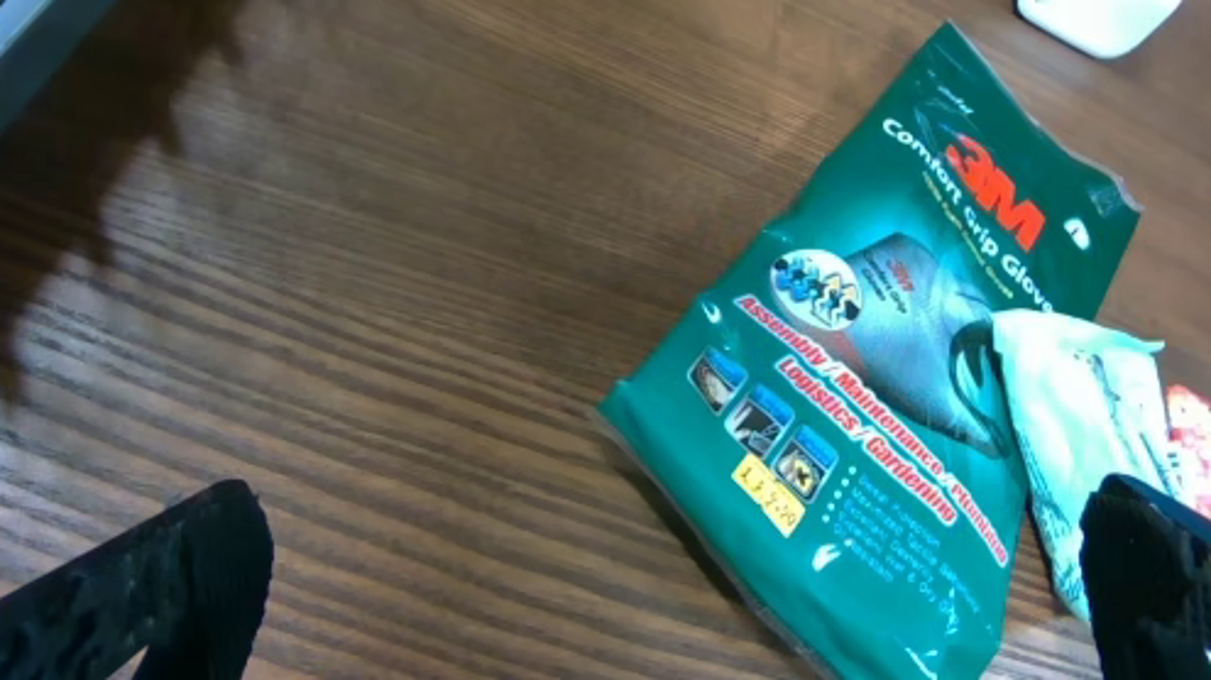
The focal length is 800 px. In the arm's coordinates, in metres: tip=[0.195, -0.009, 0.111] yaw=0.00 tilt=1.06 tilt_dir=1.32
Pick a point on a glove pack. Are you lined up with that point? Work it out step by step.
Glove pack: pixel (899, 363)
Spot straight below the gripper: (456, 626)
Error right in the image ≈ 0.124 m
Error up in the image ≈ 0.081 m
Image right, in the arm's axes = (cos(yaw), sin(yaw)) = (cos(0.00), sin(0.00)) = (1.000, 0.000)
Image up, in the arm's axes = (-sin(yaw), cos(yaw)) = (0.000, 1.000)
Move = error right × image right + error up × image up = 0.124 × (1.000, 0.000) + 0.081 × (0.000, 1.000) = (0.124, 0.081) m
Target = tip + move = (0.195, -0.009) + (0.124, 0.081) = (0.319, 0.072) m
Distance to move = √(0.124² + 0.081²) = 0.148 m
Lined up (within 0.02 m)? 0.148 ≥ 0.02, so no
